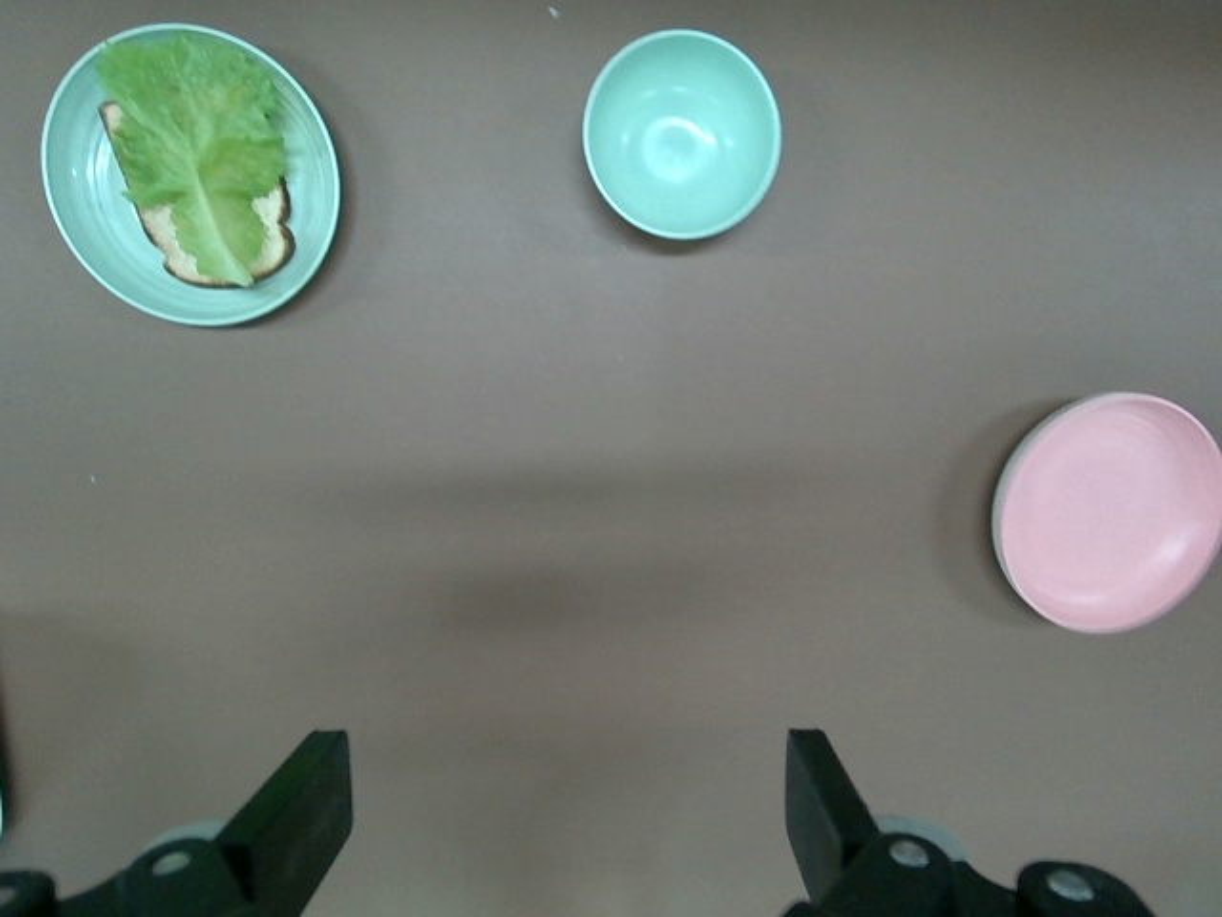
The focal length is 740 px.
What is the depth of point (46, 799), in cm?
61.5
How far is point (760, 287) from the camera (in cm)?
57.5
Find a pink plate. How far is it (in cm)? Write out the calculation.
Location: (1110, 491)
Edges: (1107, 394), (1107, 631)
Size in the image = 631 - 394 = 237 px
Actual size ≈ 20.3 cm
Depth = focal length · actual size / size in the image = 740 · 20.3 / 237 = 63.4 cm
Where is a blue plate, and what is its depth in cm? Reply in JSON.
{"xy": [83, 180], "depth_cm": 52.3}
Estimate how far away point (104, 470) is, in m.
0.570
